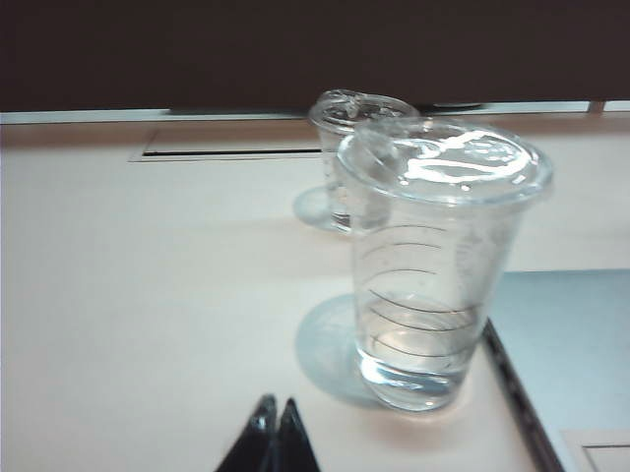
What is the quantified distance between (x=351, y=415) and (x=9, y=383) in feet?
0.696

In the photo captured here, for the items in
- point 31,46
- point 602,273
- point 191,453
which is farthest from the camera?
point 31,46

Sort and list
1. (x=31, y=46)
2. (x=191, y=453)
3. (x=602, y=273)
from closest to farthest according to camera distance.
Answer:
(x=191, y=453), (x=602, y=273), (x=31, y=46)

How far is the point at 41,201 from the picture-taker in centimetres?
48.0

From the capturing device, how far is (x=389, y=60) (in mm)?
666

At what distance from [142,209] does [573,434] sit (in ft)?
1.358

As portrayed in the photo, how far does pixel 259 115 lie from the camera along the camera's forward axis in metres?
0.707

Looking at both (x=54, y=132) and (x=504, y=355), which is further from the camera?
(x=54, y=132)

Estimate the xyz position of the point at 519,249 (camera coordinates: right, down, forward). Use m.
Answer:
(0.176, 0.011, 0.404)

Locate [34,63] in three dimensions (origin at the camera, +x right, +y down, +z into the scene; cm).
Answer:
(-41.0, -24.7, 63.5)

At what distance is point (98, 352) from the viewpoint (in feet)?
0.983

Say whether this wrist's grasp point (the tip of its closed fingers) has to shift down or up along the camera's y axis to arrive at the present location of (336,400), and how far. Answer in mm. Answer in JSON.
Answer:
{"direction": "down", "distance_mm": 60}

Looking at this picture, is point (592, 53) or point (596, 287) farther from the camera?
point (592, 53)

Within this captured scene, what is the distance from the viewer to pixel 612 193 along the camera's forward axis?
0.500 metres

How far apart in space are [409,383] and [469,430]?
41 mm

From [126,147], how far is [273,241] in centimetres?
32.3

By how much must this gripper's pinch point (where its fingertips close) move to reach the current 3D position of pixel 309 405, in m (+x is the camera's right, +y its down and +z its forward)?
(0.001, 0.062, 0.169)

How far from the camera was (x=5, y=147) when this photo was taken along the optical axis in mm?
610

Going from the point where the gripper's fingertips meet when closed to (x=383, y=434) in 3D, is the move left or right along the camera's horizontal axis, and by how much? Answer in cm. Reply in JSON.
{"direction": "right", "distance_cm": 4.3}

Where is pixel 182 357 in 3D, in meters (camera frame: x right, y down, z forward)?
(-0.093, 0.079, 0.296)

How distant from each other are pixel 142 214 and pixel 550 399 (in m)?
0.390

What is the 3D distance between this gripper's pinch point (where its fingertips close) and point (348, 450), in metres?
0.166

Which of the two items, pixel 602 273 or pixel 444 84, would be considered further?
pixel 444 84

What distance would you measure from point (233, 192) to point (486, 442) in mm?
357

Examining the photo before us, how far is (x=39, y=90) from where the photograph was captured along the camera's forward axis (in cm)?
65.9

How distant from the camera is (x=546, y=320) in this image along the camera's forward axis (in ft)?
0.971

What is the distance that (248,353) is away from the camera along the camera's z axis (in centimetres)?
29.8
